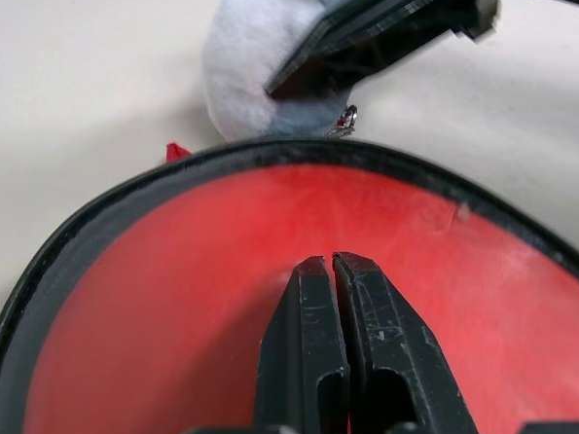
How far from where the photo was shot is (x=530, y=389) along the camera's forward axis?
4.06 inches

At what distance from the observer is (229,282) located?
4.46 inches

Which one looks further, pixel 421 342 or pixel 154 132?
pixel 154 132

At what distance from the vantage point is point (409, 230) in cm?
13.7

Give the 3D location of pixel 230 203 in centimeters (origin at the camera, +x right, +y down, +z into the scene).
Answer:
(-2.1, -0.4, 13.4)

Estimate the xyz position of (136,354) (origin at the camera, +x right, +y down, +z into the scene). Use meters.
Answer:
(-0.039, 0.035, 0.097)

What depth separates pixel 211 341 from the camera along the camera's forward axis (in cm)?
10.0

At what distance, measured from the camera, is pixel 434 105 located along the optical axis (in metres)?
0.23

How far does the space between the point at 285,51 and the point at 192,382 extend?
117mm

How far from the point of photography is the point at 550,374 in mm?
106

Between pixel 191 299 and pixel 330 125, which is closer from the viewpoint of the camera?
pixel 191 299

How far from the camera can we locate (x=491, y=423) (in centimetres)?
9.8

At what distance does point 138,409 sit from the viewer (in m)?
0.09

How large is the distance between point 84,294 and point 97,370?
22mm

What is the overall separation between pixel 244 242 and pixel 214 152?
3.9 cm

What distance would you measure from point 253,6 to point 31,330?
0.13m

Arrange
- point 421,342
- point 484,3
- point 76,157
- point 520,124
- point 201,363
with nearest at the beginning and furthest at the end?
point 421,342, point 201,363, point 484,3, point 76,157, point 520,124

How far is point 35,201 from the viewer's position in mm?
146

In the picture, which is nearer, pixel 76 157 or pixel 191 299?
pixel 191 299

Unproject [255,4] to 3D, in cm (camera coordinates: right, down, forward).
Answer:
(-1.3, -7.9, 14.4)

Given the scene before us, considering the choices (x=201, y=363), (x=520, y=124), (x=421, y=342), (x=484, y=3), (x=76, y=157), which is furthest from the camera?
(x=520, y=124)

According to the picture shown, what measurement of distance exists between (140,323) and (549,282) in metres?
0.13

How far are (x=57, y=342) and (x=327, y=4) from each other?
0.451ft
